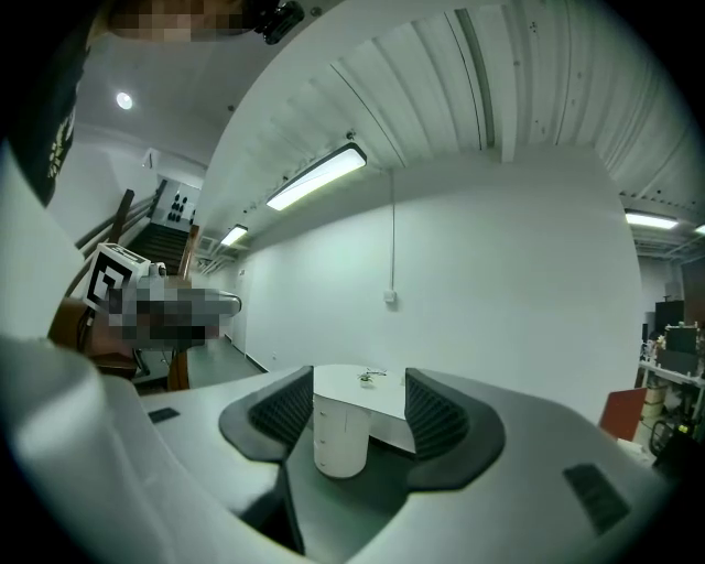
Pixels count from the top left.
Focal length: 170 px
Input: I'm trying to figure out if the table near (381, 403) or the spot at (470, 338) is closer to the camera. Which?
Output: the table near (381, 403)
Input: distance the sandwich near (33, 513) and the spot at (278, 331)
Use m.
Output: not in this picture
